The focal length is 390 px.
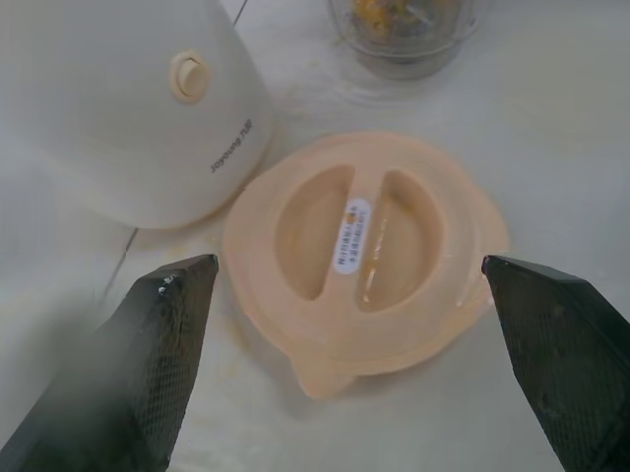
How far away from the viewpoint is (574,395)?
0.214 ft

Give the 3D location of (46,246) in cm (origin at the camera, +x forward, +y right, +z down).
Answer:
(24.4, -17.1, 0.5)

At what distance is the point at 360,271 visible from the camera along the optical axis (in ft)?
0.564

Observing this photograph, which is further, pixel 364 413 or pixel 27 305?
pixel 27 305

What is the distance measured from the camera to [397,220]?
0.635 feet

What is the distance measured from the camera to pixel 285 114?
0.255 meters

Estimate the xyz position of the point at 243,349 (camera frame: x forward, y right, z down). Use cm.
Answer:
(18.7, -3.5, 5.3)

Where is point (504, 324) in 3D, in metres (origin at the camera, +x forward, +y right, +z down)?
(0.089, 0.044, 0.020)

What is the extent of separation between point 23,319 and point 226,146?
0.157 metres

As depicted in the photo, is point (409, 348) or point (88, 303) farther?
point (88, 303)

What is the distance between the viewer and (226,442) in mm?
173

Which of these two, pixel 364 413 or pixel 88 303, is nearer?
pixel 364 413

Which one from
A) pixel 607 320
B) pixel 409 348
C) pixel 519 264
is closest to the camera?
pixel 607 320

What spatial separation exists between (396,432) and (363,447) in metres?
0.015

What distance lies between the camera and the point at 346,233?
18.0 centimetres

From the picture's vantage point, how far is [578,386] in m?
0.064

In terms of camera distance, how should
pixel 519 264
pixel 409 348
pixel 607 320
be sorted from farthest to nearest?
pixel 409 348
pixel 519 264
pixel 607 320

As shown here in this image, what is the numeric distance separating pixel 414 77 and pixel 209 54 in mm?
132

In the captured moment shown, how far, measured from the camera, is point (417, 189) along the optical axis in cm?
18.9

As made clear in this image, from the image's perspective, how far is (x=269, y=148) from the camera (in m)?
0.244

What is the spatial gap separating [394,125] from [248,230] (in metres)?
0.110

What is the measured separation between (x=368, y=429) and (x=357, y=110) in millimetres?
181

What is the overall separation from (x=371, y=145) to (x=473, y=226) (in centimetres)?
6.7
